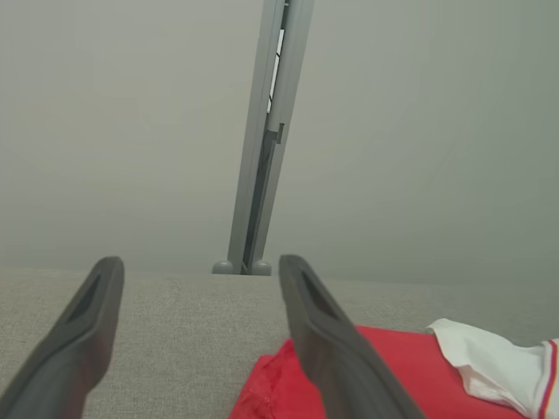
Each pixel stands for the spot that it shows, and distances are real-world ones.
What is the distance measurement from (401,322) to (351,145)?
380mm

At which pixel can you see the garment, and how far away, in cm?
[463, 413], 25.8 cm

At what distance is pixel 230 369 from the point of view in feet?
0.915

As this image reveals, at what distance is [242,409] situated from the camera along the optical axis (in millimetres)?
225

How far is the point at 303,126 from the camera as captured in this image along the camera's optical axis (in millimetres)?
679

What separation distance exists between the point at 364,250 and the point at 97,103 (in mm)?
549

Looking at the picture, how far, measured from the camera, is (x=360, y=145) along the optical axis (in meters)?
0.712

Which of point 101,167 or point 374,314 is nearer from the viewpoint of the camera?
point 374,314

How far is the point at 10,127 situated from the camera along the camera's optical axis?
0.549 meters

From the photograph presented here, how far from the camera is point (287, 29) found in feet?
2.040

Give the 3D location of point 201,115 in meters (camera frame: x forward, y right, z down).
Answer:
(0.619, -0.124, -0.149)

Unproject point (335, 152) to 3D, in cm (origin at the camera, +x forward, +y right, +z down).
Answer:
(70.6, 9.4, -9.7)

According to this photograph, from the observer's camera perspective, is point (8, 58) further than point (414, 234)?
No

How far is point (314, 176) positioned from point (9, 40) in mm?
521

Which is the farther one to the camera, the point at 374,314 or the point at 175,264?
the point at 175,264

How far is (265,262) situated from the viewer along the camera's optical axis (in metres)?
0.756

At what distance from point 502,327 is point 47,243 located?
2.189 ft

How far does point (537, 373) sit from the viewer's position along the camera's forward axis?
0.298 metres
